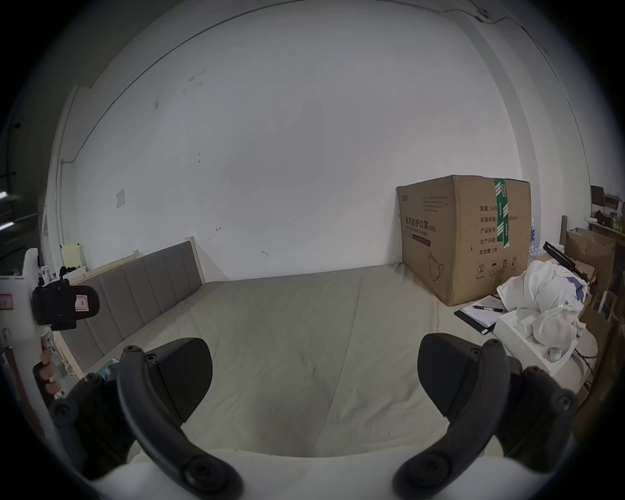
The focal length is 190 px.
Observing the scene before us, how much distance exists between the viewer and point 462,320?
1.551 ft

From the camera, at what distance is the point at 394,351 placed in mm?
446

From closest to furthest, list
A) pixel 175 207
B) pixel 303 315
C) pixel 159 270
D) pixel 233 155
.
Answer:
pixel 303 315 → pixel 159 270 → pixel 233 155 → pixel 175 207

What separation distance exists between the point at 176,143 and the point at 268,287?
141.4cm

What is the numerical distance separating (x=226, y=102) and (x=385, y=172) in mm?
1275

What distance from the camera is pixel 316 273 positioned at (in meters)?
1.192

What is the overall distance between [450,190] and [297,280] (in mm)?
925

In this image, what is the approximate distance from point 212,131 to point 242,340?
139.2 cm

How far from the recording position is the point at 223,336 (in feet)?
2.033

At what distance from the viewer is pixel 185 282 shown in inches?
43.38

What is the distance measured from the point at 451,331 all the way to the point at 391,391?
0.971 feet

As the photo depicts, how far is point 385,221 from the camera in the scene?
111.9 centimetres

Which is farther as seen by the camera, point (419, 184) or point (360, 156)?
point (360, 156)

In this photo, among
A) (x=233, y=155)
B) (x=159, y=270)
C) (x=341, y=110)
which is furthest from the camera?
(x=233, y=155)

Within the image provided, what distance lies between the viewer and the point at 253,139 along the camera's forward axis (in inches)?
42.02

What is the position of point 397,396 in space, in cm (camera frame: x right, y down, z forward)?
(19.2, 33.0, 30.3)

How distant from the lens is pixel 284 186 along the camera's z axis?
1.130 metres

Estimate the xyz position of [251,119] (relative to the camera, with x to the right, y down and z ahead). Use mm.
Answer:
(-416, -903, 1031)

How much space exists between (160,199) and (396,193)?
6.148 feet

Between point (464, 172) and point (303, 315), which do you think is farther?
point (464, 172)

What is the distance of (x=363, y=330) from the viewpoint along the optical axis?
0.569 meters

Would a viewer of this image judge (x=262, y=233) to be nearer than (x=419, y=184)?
No

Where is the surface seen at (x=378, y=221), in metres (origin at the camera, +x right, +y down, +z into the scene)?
(0.421, -0.184, 1.124)
